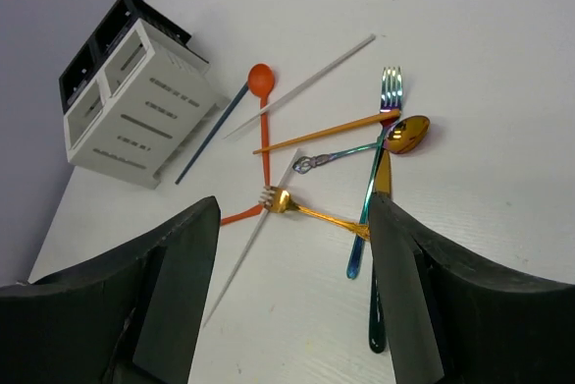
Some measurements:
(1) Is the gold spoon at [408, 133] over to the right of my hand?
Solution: Yep
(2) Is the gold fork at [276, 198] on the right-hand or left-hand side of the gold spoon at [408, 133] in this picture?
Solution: left
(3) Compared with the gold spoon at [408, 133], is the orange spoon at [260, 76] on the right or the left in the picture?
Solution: left
